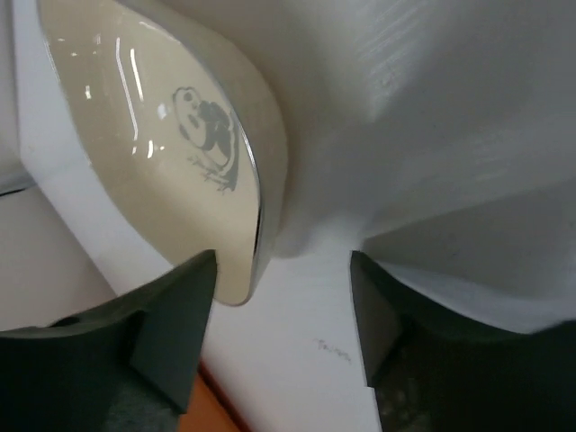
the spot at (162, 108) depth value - 188 mm
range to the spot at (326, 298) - 186 mm
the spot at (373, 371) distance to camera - 102 mm
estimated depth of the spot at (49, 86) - 304 mm
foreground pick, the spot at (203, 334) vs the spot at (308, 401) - The spot at (203, 334)
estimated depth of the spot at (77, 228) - 556 mm
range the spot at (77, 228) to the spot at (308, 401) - 468 mm
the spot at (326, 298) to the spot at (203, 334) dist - 77 mm
